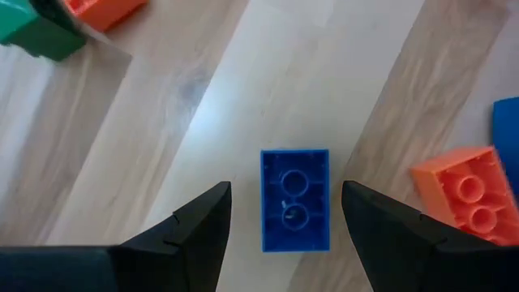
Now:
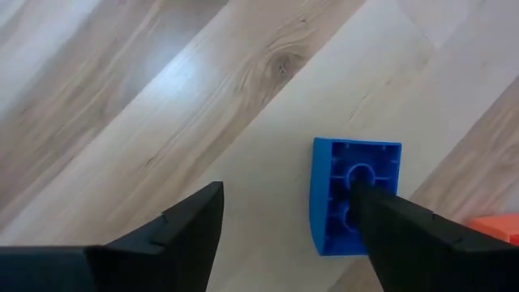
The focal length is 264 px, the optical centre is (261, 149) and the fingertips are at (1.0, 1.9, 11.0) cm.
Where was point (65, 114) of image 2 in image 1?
[43, 184]
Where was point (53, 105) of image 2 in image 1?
[34, 180]
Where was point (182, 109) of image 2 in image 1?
[123, 156]
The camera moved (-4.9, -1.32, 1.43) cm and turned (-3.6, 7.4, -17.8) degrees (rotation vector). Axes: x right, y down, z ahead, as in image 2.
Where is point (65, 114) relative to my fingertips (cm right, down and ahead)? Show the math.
Match in image 1: (43, 184)
Lens distortion: small
Without the rotation = (43, 184) rotated by (3.6, -7.4, 17.8) degrees = (-19, 88)
Parallax in x = -19 − 65 = -84 px
Pixels from centre = -19 − 261 = -280 px
Depth = (focal length × move right − pixels from centre × move ahead) / parallax = (264 × (-4.9) − (-280) × 1.43) / (-84) = (-1293.6 − (-400.4)) / (-84) = -893.2 / (-84) = 10.6 cm
Right of the camera = (x − centre x) × depth / focal length = (65 − 261) × 10.6 / 264 = -7.9 cm
Down from the camera = (y − centre y) × depth / focal length = (114 − 149) × 10.6 / 264 = -1.4 cm
Offset = (right, down, depth) − fingertips = (-7.9, -1.4, 10.6) − (1.0, 1.9, 11.0) = (-8.9, -3.3, -0.4) cm
If I closed now, would that point be between the fingertips? no
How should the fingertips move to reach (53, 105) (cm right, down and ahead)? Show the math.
Match in image 1: (34, 180)
Lens distortion: small
Without the rotation = (34, 180) rotated by (3.6, -7.4, 17.8) degrees = (-29, 80)
Parallax in x = -29 − 53 = -82 px
Pixels from centre = -29 − 261 = -290 px
Depth = (focal length × move right − pixels from centre × move ahead) / parallax = (264 × (-4.9) − (-290) × 1.43) / (-82) = (-1293.6 − (-414.7)) / (-82) = -878.9 / (-82) = 10.7 cm
Right of the camera ≈ -8.6 cm
Down from the camera ≈ -1.8 cm
Offset = (right, down, depth) − fingertips = (-8.6, -1.8, 10.7) − (1.0, 1.9, 11.0) = (-9.6, -3.7, -0.3) cm
If I closed now, would that point be between the fingertips? no
